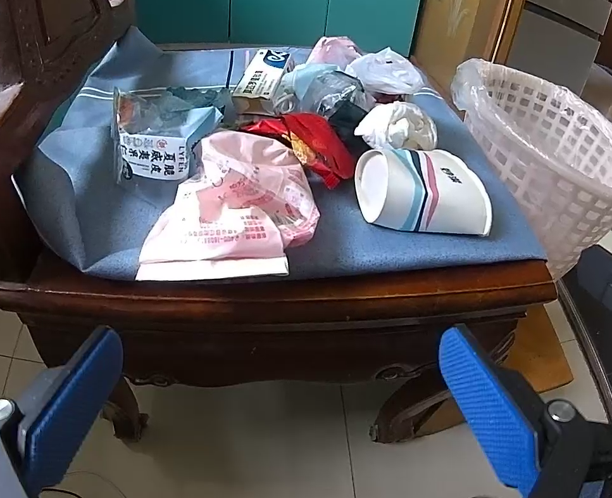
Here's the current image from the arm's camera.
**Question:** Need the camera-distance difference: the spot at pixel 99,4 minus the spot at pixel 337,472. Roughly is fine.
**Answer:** about -22cm

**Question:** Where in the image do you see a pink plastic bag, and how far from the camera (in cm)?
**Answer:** 232,212, 19cm

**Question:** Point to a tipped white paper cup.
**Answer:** 422,191

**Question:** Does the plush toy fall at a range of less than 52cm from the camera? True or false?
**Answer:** plush toy not found

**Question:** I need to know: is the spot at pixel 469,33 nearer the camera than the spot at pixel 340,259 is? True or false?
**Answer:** false

